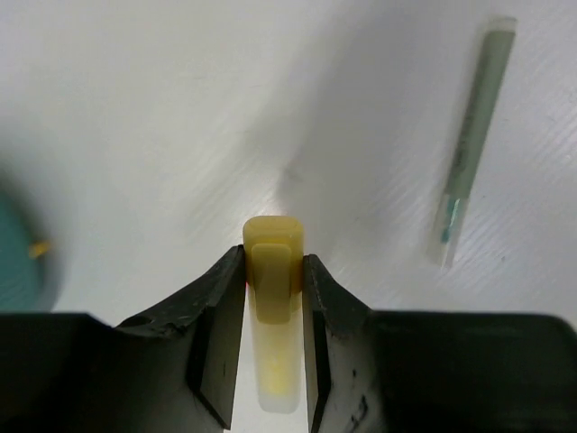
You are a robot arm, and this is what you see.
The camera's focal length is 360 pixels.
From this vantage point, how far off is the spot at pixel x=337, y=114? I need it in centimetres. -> It's roughly 17.5 centimetres from the lens.
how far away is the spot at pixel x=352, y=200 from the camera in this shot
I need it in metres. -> 0.187 metres.
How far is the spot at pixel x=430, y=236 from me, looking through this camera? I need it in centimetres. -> 18.7 centimetres.
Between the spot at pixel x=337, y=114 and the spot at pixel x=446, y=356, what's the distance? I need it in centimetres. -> It comes to 15.8 centimetres.
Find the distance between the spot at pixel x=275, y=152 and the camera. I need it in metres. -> About 0.185 metres.
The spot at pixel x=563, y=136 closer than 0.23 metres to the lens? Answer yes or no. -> yes
